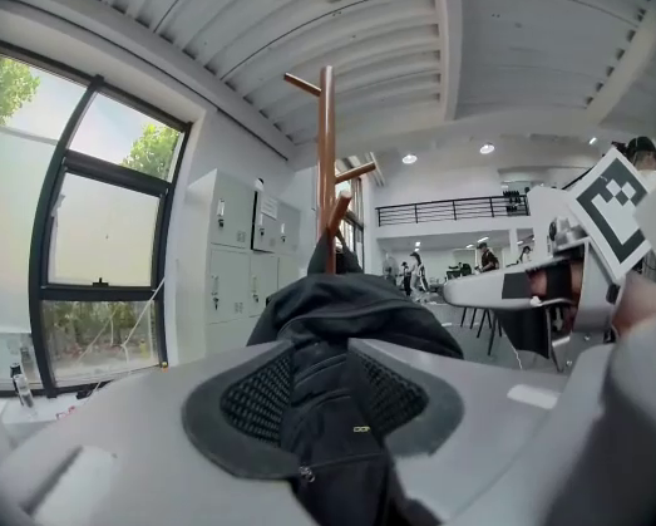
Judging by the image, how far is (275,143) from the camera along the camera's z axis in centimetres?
193.0

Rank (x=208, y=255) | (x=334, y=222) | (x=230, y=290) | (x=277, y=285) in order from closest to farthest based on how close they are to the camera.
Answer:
(x=334, y=222) < (x=208, y=255) < (x=230, y=290) < (x=277, y=285)

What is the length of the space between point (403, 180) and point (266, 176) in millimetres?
6358

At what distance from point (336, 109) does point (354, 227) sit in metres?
4.500

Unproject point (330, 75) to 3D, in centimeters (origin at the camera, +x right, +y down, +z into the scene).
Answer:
(0.5, -42.5, 31.7)

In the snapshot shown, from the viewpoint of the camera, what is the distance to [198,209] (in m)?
1.018

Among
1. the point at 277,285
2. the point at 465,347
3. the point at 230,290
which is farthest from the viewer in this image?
the point at 465,347

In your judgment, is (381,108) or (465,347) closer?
(381,108)

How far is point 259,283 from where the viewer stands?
4.258 feet

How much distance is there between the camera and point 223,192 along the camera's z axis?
3.338ft

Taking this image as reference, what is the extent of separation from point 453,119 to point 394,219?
5.768 metres

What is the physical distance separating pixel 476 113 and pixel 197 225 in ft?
8.757

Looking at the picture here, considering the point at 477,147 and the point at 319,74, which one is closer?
the point at 319,74

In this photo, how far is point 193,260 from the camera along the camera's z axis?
3.295 ft

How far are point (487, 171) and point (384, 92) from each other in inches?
270.75

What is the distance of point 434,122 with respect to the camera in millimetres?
1467

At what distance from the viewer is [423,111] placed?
1.494 metres

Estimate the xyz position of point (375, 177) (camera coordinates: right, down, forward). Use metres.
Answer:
(1.874, -3.338, 6.853)

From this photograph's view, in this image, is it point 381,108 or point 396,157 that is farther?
point 396,157

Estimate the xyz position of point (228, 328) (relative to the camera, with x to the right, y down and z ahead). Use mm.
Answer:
(-604, 406, 1061)

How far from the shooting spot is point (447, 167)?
233.97 inches

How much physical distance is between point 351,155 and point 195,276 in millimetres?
2090

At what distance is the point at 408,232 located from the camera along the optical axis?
22.186 ft
